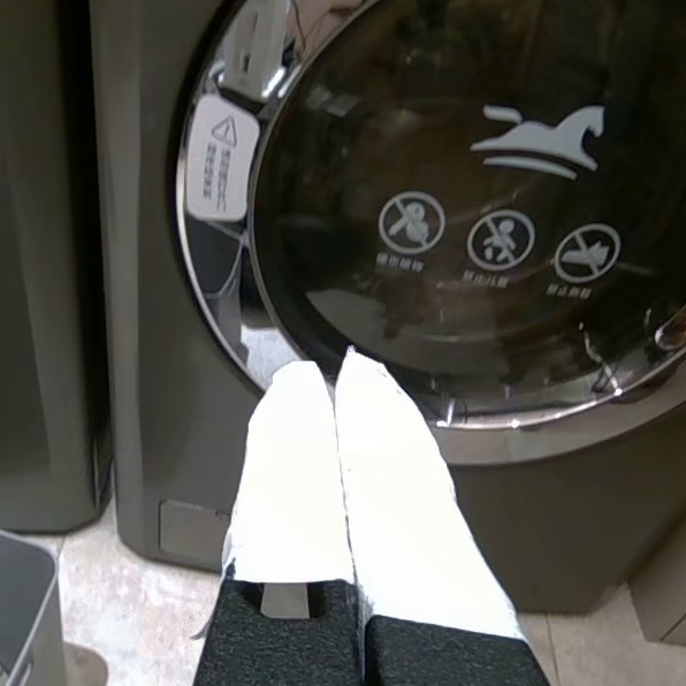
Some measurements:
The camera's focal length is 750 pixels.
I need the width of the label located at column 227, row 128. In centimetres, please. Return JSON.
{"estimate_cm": 5.2}
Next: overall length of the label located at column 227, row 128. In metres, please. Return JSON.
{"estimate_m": 0.094}
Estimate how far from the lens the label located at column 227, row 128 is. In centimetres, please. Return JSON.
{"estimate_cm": 56.5}
